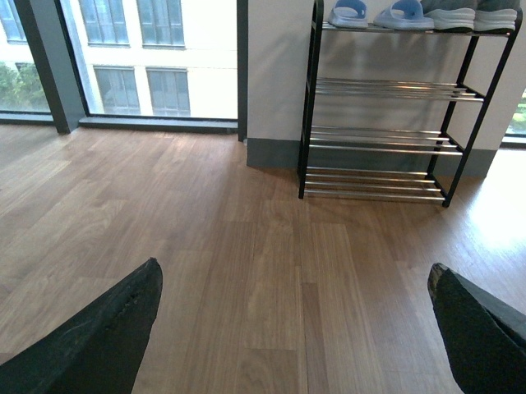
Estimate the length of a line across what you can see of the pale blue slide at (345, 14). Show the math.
True span ~ 9.2 cm
Edges: (330, 14), (366, 14)
Apparent span = 366 - 330 = 36 px
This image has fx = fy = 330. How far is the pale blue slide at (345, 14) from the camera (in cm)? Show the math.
Depth = focal length * true span / apparent span = 330 * 9.2 / 36 = 84.3 cm
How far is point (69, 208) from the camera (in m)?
1.014
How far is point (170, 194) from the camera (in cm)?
109.2
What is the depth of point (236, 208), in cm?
102.7
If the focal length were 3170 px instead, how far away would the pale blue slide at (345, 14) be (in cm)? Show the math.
Depth = focal length * true span / apparent span = 3170 * 9.2 / 36 = 810.1 cm
